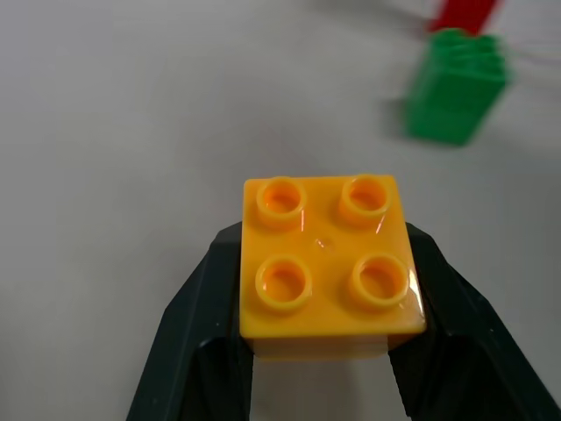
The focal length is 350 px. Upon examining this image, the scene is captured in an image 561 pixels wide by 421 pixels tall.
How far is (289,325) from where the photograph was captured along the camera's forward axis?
2.50 inches

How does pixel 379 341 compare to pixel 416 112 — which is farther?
pixel 416 112

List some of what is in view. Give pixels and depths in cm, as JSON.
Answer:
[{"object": "cube", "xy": [325, 263], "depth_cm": 6.9}]

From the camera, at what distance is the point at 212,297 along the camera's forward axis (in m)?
0.064

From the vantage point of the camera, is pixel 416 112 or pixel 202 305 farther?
pixel 416 112

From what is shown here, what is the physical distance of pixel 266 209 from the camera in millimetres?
70

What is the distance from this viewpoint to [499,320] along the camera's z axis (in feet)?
0.198

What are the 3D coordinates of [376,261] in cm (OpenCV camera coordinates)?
(1.8, 0.9, 6.6)

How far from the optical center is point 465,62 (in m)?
0.151

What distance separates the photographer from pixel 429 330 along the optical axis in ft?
0.201

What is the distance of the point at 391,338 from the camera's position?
66 mm

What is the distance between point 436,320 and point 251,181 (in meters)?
0.046

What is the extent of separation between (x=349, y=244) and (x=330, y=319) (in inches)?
0.62

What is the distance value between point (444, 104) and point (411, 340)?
128 mm

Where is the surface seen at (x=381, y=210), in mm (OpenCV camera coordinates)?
(20, 0, 70)

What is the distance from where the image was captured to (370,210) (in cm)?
7.6
